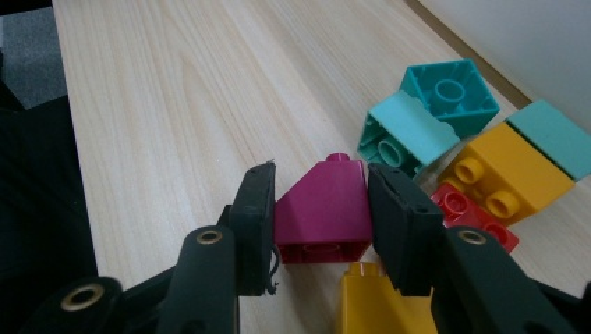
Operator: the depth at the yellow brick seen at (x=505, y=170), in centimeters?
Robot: The depth is 10.5 centimeters.
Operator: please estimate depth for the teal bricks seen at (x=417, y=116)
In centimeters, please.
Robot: I'd say 11.7 centimeters.
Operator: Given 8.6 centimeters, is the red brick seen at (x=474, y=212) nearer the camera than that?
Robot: No.
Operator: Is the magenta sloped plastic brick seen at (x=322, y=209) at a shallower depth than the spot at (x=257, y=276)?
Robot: No.
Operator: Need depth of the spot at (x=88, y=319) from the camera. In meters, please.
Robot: About 0.050 meters from the camera.
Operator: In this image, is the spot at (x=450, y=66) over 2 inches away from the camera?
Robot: Yes.
